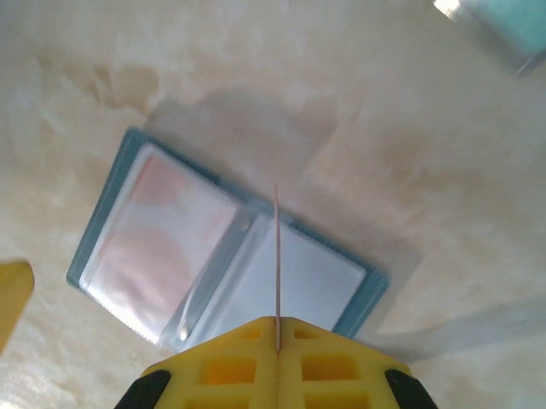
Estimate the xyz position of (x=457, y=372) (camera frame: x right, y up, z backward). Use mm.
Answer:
(96, -85, -172)

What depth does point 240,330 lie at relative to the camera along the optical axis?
8.1 centimetres

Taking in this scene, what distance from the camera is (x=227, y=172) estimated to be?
0.18 metres

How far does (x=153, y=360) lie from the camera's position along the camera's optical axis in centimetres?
20.1

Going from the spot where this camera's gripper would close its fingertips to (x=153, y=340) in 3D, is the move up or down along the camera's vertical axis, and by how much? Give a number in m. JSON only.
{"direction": "down", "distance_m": 0.038}

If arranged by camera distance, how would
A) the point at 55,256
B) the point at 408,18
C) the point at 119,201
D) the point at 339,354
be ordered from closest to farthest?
1. the point at 339,354
2. the point at 408,18
3. the point at 119,201
4. the point at 55,256

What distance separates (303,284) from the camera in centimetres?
18.0

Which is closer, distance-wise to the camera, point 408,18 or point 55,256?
point 408,18

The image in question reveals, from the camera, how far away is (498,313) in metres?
0.17

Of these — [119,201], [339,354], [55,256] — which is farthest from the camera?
[55,256]

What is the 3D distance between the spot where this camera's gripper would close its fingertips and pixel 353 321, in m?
0.09

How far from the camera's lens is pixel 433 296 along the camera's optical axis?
6.68 inches

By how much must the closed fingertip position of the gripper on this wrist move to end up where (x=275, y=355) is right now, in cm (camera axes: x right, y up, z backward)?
(0.0, 0.5, 2.4)

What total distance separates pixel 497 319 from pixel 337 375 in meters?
0.14

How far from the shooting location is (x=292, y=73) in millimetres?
169

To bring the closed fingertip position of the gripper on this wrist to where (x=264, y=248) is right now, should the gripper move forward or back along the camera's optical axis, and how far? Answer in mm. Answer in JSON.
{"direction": "forward", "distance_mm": 80}

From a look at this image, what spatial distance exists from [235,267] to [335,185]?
0.07 meters

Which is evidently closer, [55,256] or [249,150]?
[249,150]

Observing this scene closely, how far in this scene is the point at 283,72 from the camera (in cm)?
16.9

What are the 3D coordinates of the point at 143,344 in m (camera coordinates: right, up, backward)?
(-0.078, -0.082, -0.201)

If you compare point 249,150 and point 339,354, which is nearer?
point 339,354

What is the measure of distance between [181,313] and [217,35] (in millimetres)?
149

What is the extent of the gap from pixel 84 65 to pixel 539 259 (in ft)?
0.85

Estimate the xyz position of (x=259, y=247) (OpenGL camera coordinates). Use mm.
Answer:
(-7, -20, -174)

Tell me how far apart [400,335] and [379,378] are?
12.9 centimetres

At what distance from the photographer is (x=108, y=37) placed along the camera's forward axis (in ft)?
0.60

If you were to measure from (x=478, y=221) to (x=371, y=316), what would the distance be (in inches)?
2.80
